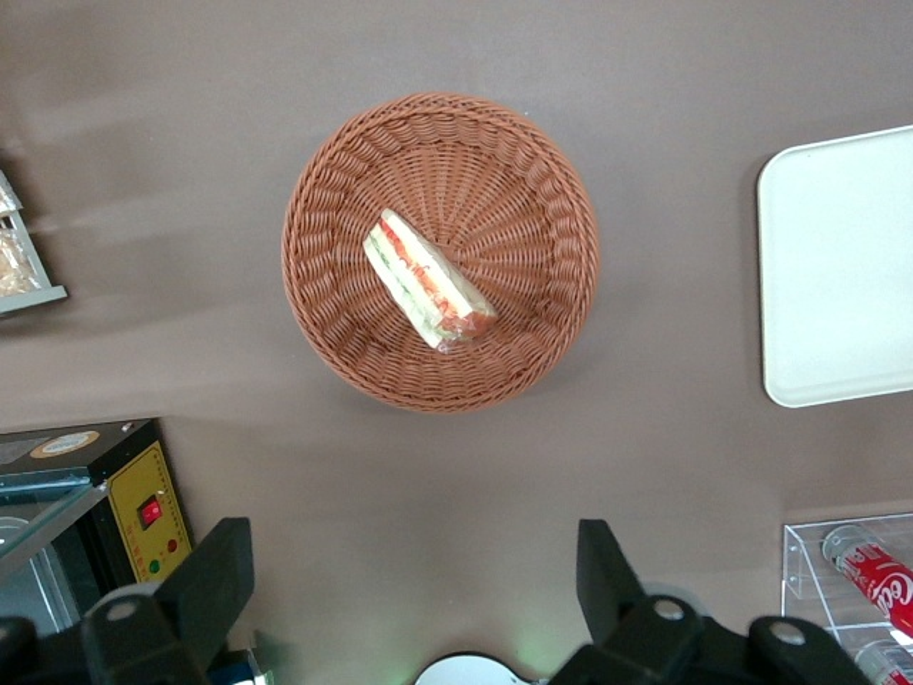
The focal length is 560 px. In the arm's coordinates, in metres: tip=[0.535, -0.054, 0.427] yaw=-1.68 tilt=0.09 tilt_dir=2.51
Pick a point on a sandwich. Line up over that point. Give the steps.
Sandwich: at (427, 283)
Where the gripper would land: (459, 325)
Error right in the image ≈ -0.029 m
Error up in the image ≈ 0.031 m
Image right, in the arm's axes = (cos(yaw), sin(yaw)) = (cos(-1.68), sin(-1.68)) = (-0.109, -0.994)
Image up, in the arm's axes = (-sin(yaw), cos(yaw)) = (0.994, -0.109)
Move = error right · image right + error up · image up = -0.029 · (-0.109, -0.994) + 0.031 · (0.994, -0.109) = (0.034, 0.025) m
New position = tip + move = (0.535, -0.054) + (0.034, 0.025) = (0.569, -0.029) m
Length of the move = √(0.034² + 0.025²) = 0.042 m
Lined up before moving (within 0.02 m)? 0.042 ≥ 0.02, so no
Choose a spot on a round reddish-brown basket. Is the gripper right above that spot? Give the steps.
Round reddish-brown basket: at (531, 183)
Where the gripper would land: (459, 325)
Error right in the image ≈ 0.065 m
Error up in the image ≈ 0.115 m
Image right, in the arm's axes = (cos(yaw), sin(yaw)) = (cos(-1.68), sin(-1.68)) = (-0.109, -0.994)
Image up, in the arm's axes = (-sin(yaw), cos(yaw)) = (0.994, -0.109)
Move = error right · image right + error up · image up = 0.065 · (-0.109, -0.994) + 0.115 · (0.994, -0.109) = (0.107, -0.077) m
New position = tip + move = (0.535, -0.054) + (0.107, -0.077) = (0.642, -0.131) m
Length of the move = √(0.107² + (-0.077)²) = 0.132 m
Lined up (within 0.02 m)? 0.132 ≥ 0.02, so no
